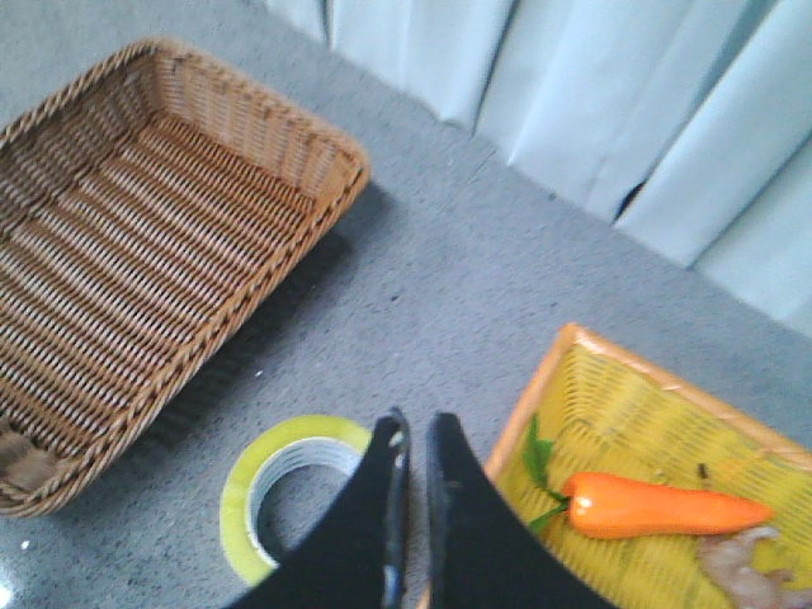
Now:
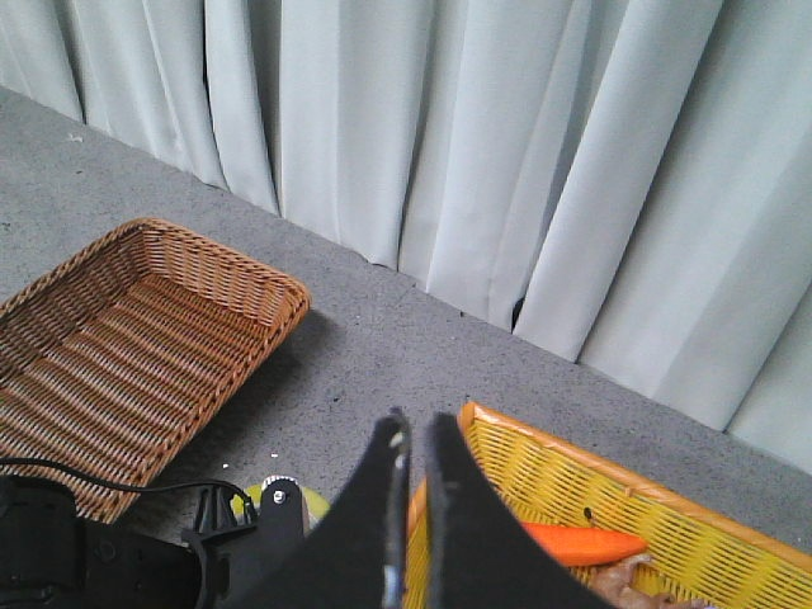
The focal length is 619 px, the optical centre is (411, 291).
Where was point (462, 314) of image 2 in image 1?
[553, 196]
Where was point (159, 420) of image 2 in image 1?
[179, 311]
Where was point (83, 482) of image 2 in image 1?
[87, 387]
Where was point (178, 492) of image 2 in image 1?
[203, 403]
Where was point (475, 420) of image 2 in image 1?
[574, 347]
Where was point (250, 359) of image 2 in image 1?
[294, 246]
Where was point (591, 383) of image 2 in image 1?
[707, 297]
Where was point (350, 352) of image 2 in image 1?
[412, 237]
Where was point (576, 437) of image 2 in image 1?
[684, 364]
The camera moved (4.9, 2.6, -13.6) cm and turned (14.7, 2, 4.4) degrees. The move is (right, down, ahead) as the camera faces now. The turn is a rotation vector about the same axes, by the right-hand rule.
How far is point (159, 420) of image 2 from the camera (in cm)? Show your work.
Match in image 1: (179, 311)
Lens distortion: small
Without the rotation = (179, 311) rotated by (-14.7, -2, -4.4) degrees = (151, 496)
Shift in y = 496 − 420 = 76 px
Pixels from centre = 496 − 291 = 205 px
Depth = (focal length × move down − pixels from centre × move ahead) ÷ shift = (619 × 2.6 − 205 × (-13.6)) ÷ 76 = (1609.4 − (-2788)) ÷ 76 = 4397.4 ÷ 76 = 57.9 cm
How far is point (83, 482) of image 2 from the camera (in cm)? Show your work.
Match in image 1: (87, 387)
Lens distortion: small
Without the rotation = (87, 387) rotated by (-14.7, -2, -4.4) degrees = (46, 593)
Shift in y = 593 − 482 = 111 px
Pixels from centre = 593 − 291 = 302 px
Depth = (focal length × move down − pixels from centre × move ahead) ÷ shift = (619 × 2.6 − 302 × (-13.6)) ÷ 111 = (1609.4 − (-4107.2)) ÷ 111 = 5716.6 ÷ 111 = 51.5 cm
